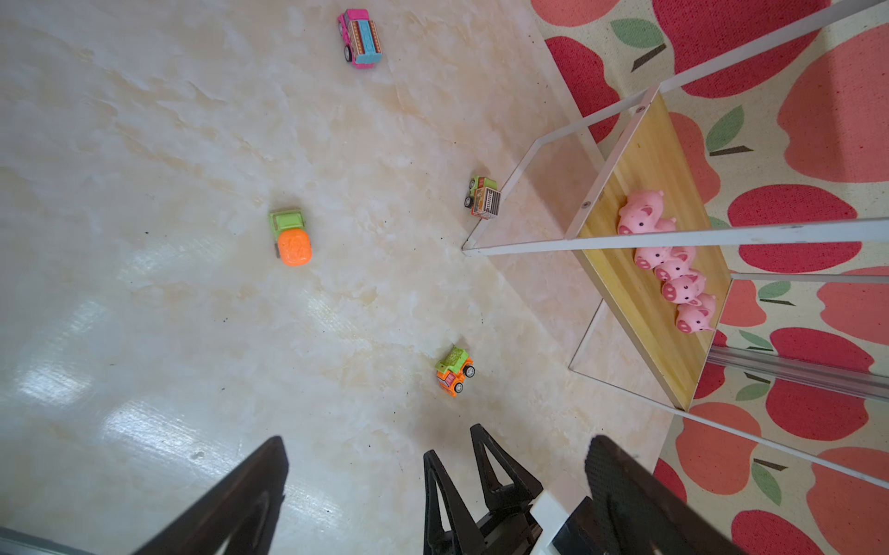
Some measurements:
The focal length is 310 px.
Which way is the pink-and-blue truck from the fingertips, left or right, and how far, in m?

Left by 0.066 m

vertical gripper-frame offset to the pink-and-blue truck, in m?

Up by 0.130 m

I need the approach-axis distance from the fingertips to the pink-and-blue truck. (Unit: m)

Roughly 0.287 m

